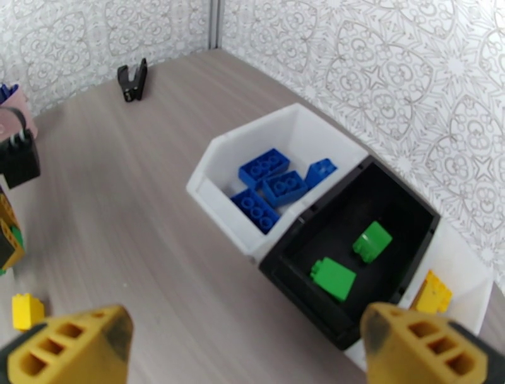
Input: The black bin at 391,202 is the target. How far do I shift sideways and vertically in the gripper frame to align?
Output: To center the black bin at 391,202 on the tool axis, the gripper moves 170 millimetres to the right and 55 millimetres down.
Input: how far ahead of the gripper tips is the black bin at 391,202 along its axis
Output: I'd say 191 millimetres.
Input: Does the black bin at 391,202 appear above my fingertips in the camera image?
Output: Yes.
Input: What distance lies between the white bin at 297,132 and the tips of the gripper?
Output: It's 306 millimetres.
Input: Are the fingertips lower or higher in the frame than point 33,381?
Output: In the frame, the fingertips appear higher than point 33,381.
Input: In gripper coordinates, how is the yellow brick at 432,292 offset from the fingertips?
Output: It's 211 millimetres to the right, 122 millimetres down and 95 millimetres forward in the gripper's frame.
